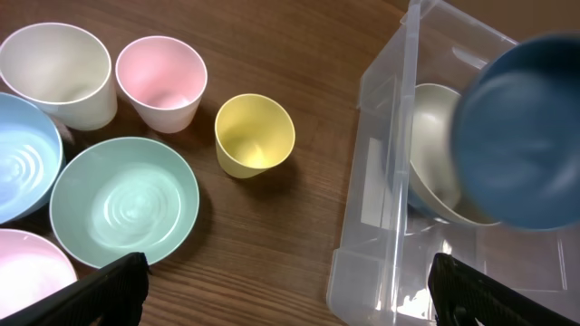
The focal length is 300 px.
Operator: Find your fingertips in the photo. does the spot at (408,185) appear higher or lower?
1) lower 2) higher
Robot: 2)
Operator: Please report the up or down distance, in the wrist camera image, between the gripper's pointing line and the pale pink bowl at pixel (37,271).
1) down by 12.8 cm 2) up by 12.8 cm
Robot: 1)
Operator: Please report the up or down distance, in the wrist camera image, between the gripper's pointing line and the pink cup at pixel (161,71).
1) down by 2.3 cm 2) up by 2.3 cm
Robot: 2)
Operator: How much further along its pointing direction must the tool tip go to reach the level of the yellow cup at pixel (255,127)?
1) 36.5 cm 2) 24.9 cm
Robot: 2)
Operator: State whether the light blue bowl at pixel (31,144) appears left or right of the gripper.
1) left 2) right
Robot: 1)
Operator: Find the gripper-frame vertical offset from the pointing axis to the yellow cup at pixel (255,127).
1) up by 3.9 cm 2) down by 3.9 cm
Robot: 2)
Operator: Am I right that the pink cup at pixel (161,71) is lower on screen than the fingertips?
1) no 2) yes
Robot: 1)
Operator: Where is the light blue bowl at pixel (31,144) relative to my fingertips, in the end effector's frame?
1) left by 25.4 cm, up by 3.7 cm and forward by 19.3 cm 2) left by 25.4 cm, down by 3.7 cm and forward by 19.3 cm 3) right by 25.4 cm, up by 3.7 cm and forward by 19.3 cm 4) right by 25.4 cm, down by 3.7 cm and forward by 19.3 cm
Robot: 2)
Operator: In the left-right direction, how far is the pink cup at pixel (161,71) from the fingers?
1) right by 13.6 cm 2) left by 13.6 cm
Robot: 2)
